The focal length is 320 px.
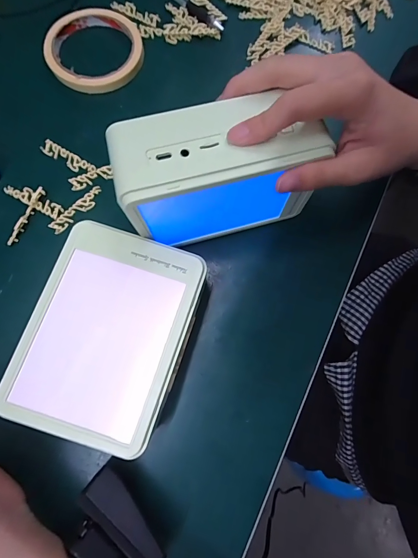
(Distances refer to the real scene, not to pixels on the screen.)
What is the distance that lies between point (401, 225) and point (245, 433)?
1.299ft

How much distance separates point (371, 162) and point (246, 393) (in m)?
0.194

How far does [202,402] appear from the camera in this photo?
26.3cm

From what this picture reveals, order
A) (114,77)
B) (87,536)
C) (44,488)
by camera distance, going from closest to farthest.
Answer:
(87,536) < (44,488) < (114,77)

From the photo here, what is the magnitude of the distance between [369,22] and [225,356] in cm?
38.9

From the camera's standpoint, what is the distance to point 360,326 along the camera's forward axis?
357 mm

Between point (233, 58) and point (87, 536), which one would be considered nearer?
point (87, 536)

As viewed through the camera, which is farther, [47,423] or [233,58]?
[233,58]

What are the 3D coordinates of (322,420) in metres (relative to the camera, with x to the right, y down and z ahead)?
(0.164, 0.200, 0.455)

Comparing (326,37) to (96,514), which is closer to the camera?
(96,514)

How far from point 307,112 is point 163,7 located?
0.276 metres

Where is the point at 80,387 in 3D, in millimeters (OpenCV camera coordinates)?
(-84, 71, 222)

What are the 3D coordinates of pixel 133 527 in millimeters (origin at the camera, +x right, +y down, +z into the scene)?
(-48, 160, 219)

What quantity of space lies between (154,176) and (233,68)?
0.707ft

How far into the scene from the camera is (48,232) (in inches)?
11.39

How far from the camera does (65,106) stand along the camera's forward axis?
31.4 centimetres

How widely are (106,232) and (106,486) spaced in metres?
0.174

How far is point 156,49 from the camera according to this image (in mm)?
326

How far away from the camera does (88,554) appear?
0.202m

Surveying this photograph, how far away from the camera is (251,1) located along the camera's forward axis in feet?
1.079

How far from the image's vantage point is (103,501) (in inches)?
8.69

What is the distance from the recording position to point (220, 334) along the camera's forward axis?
0.271m

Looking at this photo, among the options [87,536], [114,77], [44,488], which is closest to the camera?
[87,536]
